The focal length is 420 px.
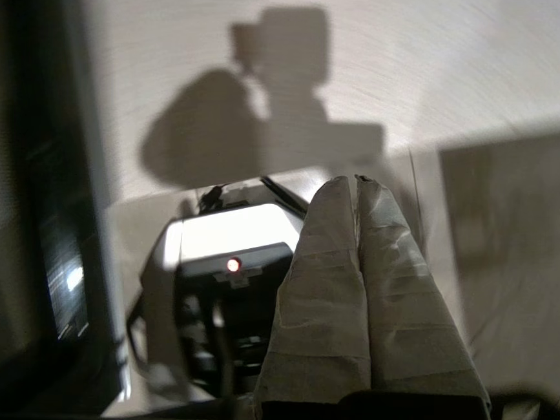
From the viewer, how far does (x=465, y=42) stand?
282 millimetres

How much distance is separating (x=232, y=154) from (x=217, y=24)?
93 mm

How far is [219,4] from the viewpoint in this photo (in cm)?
30.0

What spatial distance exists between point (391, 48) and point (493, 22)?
7.2 cm

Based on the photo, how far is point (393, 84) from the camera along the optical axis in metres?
0.29

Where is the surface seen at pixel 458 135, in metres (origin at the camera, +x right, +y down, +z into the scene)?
(0.130, -0.054, 0.291)

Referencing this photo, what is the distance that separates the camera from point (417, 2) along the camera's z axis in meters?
0.28

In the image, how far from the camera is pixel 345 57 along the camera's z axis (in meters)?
0.29

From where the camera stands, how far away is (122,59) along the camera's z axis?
0.31 metres

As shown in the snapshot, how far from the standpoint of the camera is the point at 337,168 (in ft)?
1.00

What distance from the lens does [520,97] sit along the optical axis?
28.1cm

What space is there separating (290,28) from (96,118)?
0.16 metres

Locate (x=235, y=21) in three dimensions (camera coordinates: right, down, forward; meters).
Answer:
(-0.031, -0.135, 0.301)

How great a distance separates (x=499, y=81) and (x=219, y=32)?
20.3cm

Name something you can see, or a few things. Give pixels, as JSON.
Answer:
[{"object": "dark door glass", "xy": [45, 239]}]
